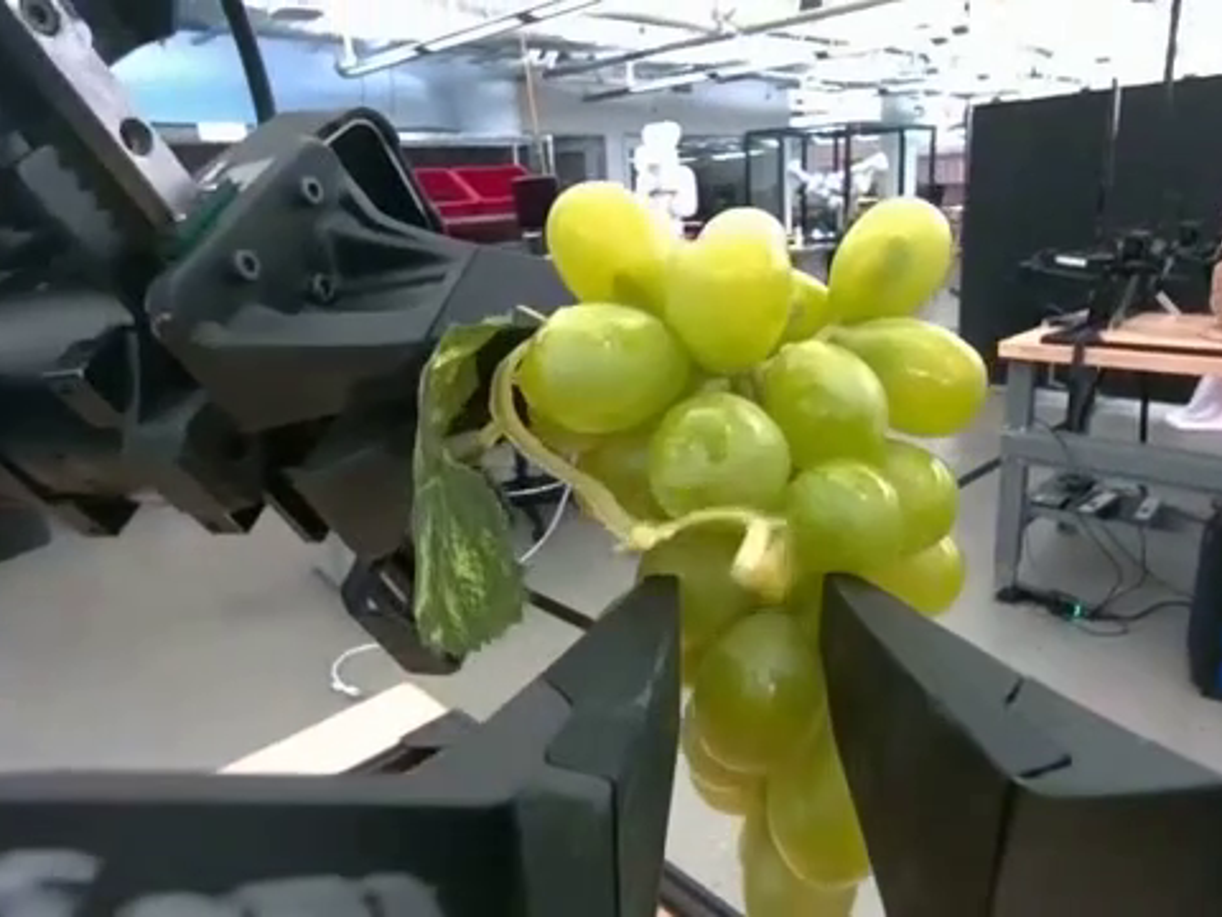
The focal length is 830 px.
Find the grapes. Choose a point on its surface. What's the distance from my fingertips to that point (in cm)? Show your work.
Where the fingertips would meet: pixel (748, 604), depth ~ 10.9 cm
Grapes: pixel (739, 436), depth ~ 10.0 cm
Ahead = object depth - fingertip depth = 10.0 - 10.9 = -0.9 cm
Right of the fingertips ~ -0.2 cm
Down from the fingertips ~ -2.2 cm
Total distance = sqrt(ahead**2 + right**2 + down**2) = sqrt((-0.9)**2 + (-0.2)**2 + (-2.2)**2) = 2.4 cm
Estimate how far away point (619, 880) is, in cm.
6.0
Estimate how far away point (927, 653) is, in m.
0.079
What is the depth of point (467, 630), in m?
0.123
